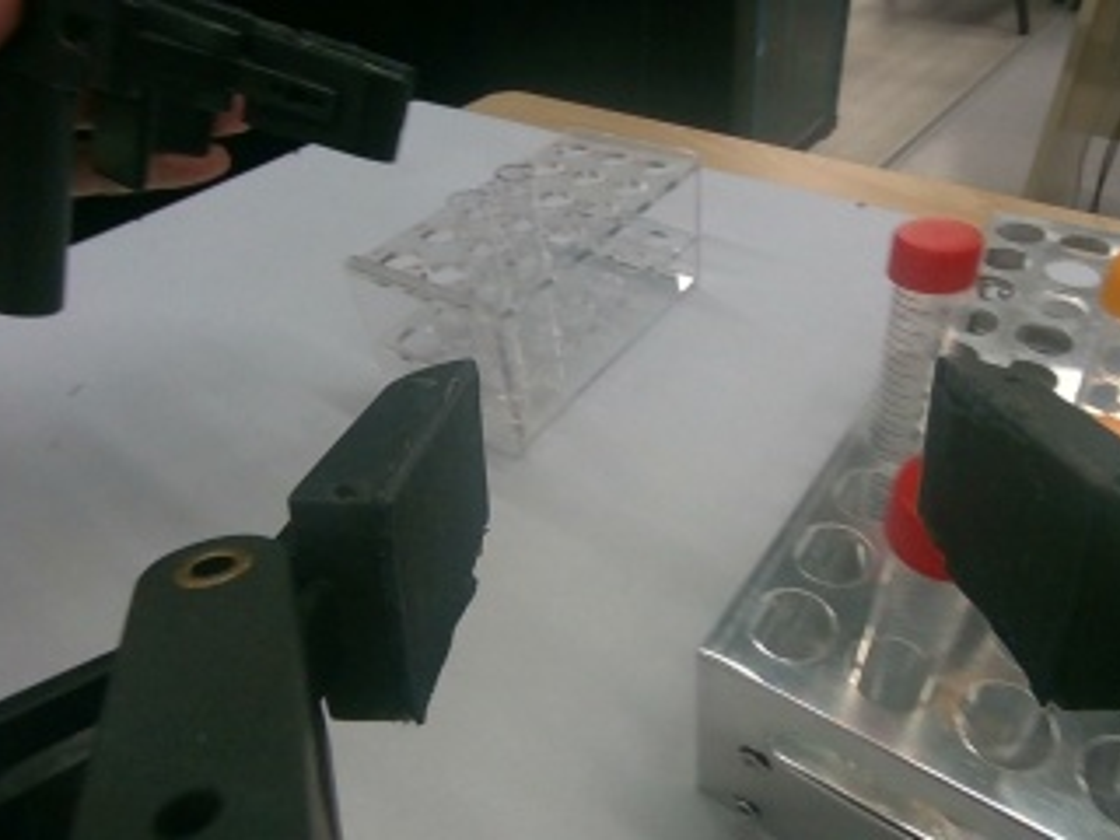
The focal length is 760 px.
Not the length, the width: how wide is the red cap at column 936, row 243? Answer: 20 millimetres
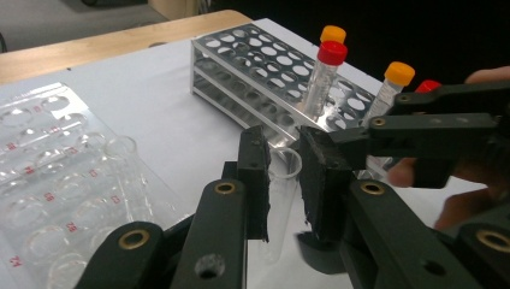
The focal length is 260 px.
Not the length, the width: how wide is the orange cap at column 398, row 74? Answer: 21 millimetres
